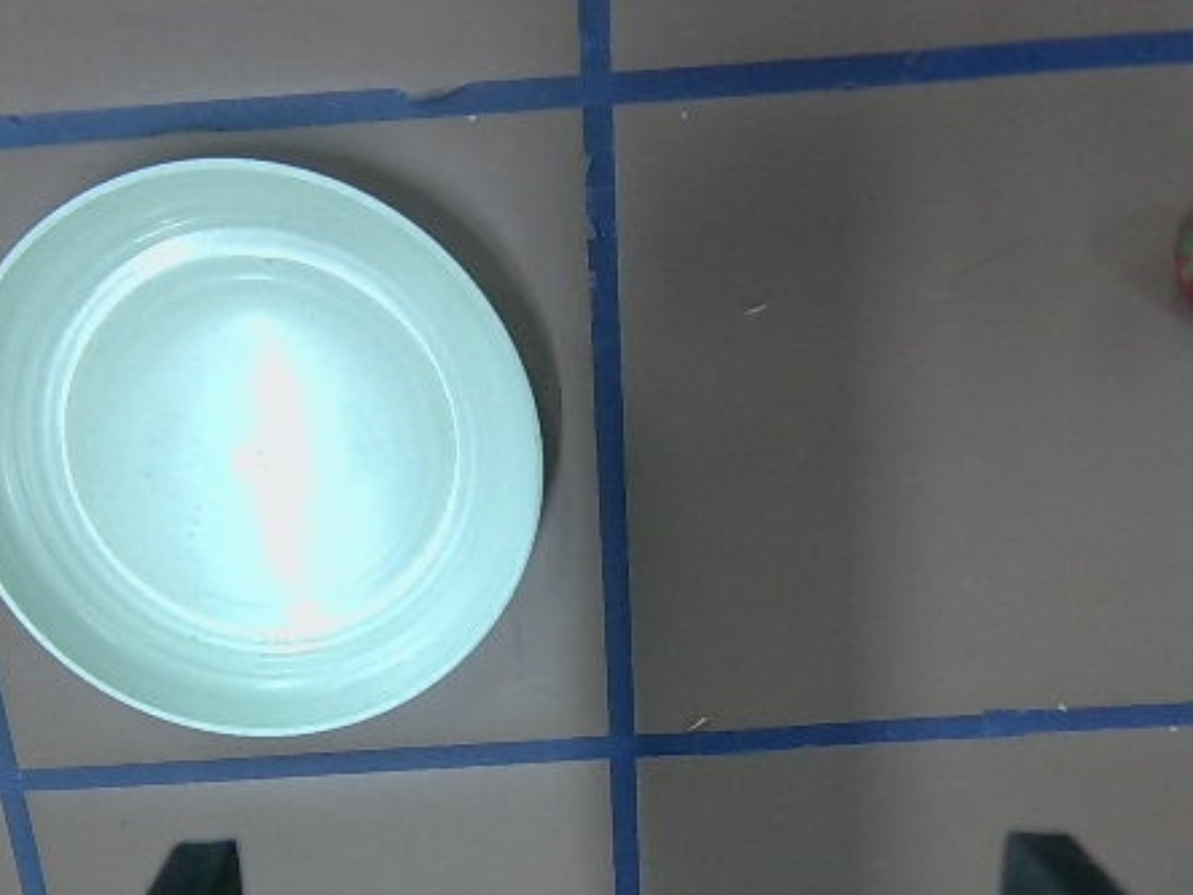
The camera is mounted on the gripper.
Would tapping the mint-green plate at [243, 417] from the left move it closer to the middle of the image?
Yes

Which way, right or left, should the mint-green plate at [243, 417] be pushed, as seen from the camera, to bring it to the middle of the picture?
Right

